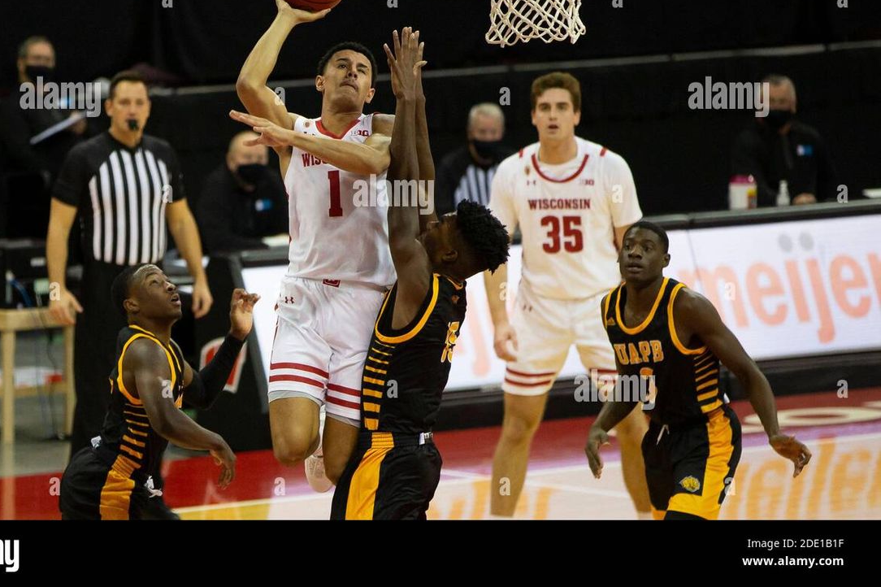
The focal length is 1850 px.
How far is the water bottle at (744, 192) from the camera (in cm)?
1232.8
